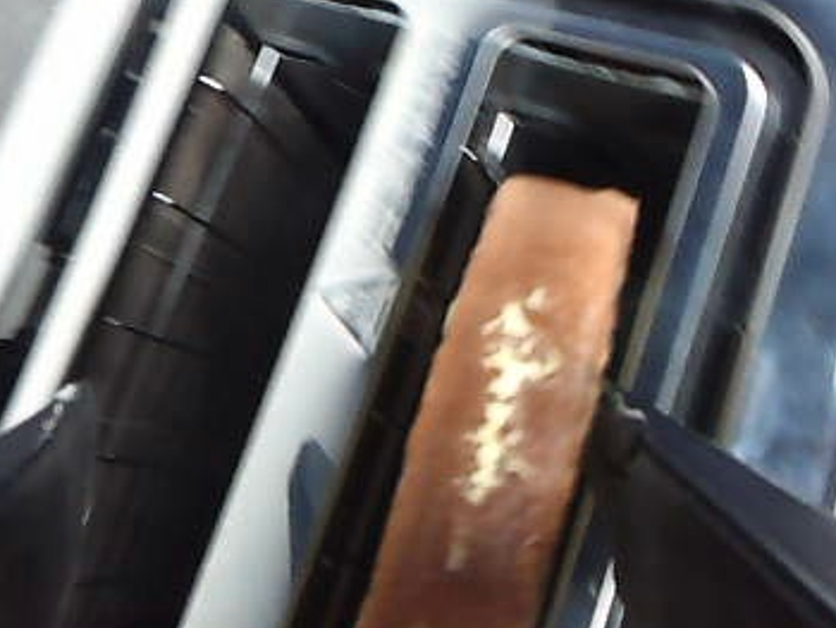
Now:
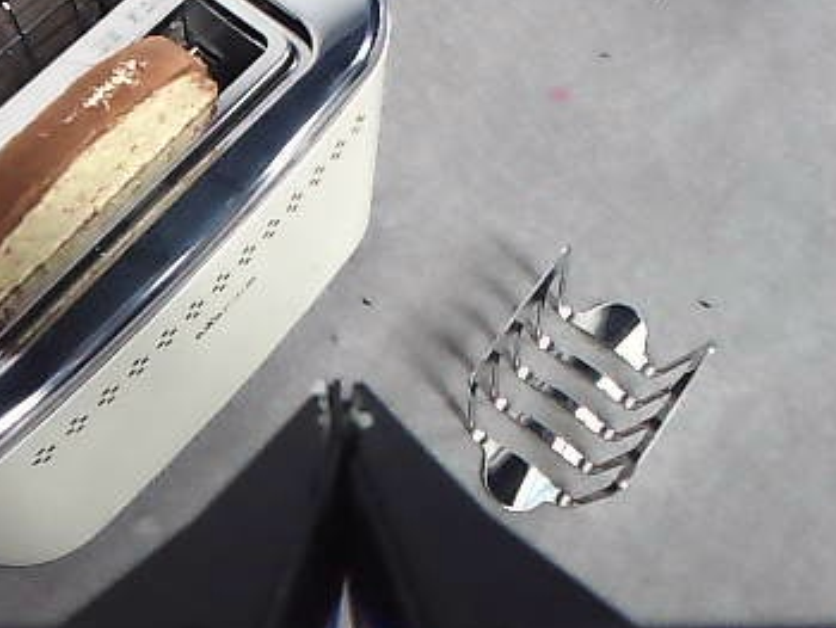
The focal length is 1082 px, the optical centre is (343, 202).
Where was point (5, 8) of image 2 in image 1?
[163, 202]
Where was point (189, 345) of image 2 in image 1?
out of view
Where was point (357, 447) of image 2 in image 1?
on the gripper
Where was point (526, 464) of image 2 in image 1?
out of view
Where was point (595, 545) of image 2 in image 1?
out of view
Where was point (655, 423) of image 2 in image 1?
out of view
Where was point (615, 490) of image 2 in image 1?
out of view
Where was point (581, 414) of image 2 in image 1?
out of view
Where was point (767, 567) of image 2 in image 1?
out of view
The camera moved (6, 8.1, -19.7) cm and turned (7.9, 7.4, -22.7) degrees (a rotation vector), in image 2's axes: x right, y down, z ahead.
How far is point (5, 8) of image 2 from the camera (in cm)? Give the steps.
Same point in image 1: (163, 202)
Lens distortion: small
Without the rotation = (163, 202) rotated by (-7.9, -7.4, 22.7) degrees = (2, 250)
Disparity in y = 250 - 8 = 242 px
Pixels from centre = 250 - 202 = 48 px
Depth = (focal length * move down - pixels from centre * move ahead) / disparity = (1082 * 8.1 - 48 * (-19.7)) / 242 = (8764.2 - (-945.6)) / 242 = 9709.8 / 242 = 40.1 cm
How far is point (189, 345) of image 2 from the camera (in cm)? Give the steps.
Same point in image 1: out of view, so can't triangulate
Depth by eye ≈ 39.1 cm
